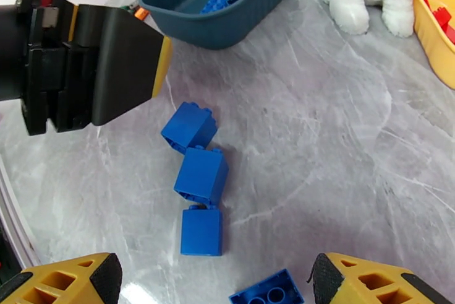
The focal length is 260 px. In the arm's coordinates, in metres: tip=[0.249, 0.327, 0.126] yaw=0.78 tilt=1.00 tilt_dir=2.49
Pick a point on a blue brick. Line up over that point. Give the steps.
Blue brick: pixel (273, 296)
Where the gripper would land: (249, 271)
Offset right in the picture ≈ 0.019 m
Offset up in the picture ≈ -0.022 m
Picture right, in the arm's axes = (cos(yaw), sin(yaw)) = (cos(0.78), sin(0.78)) = (0.711, 0.703)
Picture up, in the arm's axes = (-sin(yaw), cos(yaw)) = (-0.703, 0.711)
Move = offset right × picture right + offset up × picture up = 0.019 × (0.711, 0.703) + (-0.022) × (-0.703, 0.711) = (0.029, -0.002) m
Target = tip + move = (0.249, 0.327) + (0.029, -0.002) = (0.278, 0.325) m
Distance to move = √(0.029² + (-0.002)²) = 0.029 m
Lined up before the move (within 0.02 m)? 0.029 ≥ 0.02, so no
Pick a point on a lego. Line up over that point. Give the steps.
Lego: pixel (191, 127)
Where the gripper would land: (249, 271)
Offset right in the picture ≈ -0.042 m
Offset up in the picture ≈ 0.120 m
Picture right, in the arm's axes = (cos(yaw), sin(yaw)) = (cos(0.78), sin(0.78)) = (0.711, 0.703)
Picture up, in the arm's axes = (-sin(yaw), cos(yaw)) = (-0.703, 0.711)
Move = offset right × picture right + offset up × picture up = -0.042 × (0.711, 0.703) + 0.120 × (-0.703, 0.711) = (-0.114, 0.056) m
Target = tip + move = (0.249, 0.327) + (-0.114, 0.056) = (0.135, 0.383) m
Distance to move = √((-0.114)² + 0.056²) = 0.127 m
Lined up before the move (within 0.02 m)? 0.127 ≥ 0.02, so no
